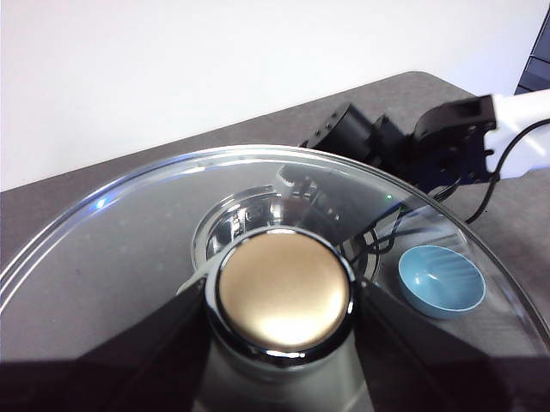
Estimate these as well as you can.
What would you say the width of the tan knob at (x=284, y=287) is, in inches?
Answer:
1.4in
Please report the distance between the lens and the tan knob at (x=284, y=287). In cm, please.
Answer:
10.6cm
